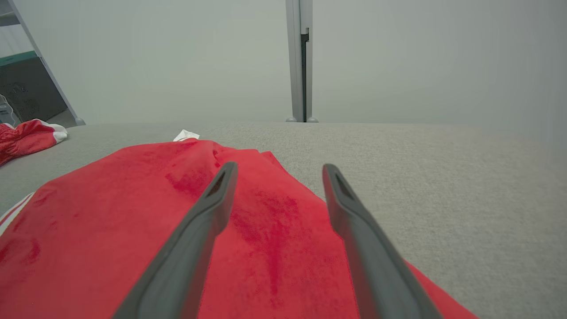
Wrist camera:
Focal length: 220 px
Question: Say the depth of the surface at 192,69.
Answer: Around 69.4 cm.

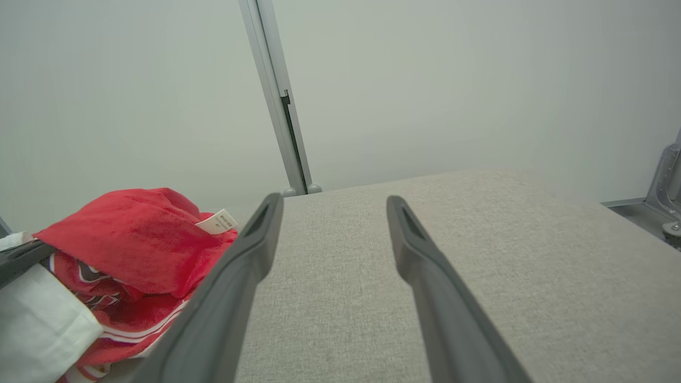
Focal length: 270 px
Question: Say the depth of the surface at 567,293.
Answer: Around 20.5 cm.

